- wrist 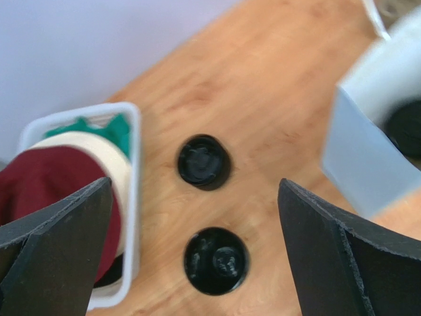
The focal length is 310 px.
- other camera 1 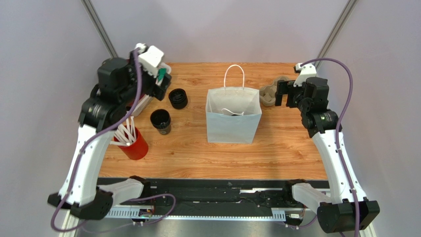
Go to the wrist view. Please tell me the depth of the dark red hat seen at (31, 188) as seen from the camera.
Roughly 0.422 m from the viewpoint.
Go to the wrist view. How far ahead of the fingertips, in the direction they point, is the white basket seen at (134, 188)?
The white basket seen at (134, 188): 0.197 m.
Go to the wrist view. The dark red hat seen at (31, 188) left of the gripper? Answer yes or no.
yes
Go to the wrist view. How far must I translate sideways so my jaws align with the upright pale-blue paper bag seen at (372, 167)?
About 0.190 m right, I think.
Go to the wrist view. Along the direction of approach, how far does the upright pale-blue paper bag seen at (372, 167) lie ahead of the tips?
Approx. 0.116 m.
